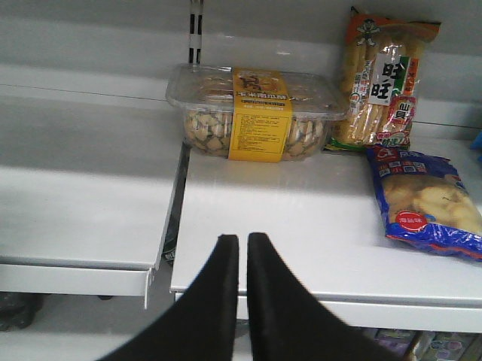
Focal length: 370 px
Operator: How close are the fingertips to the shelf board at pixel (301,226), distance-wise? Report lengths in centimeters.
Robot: 31.0cm
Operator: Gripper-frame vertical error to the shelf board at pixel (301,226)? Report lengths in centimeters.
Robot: Down: 13.8cm
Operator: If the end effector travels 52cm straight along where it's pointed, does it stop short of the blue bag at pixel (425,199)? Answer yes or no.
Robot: No
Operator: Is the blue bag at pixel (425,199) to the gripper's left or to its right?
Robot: Right
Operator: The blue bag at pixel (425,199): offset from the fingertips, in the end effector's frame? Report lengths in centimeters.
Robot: Right: 21.8cm, down: 11.6cm and forward: 29.1cm
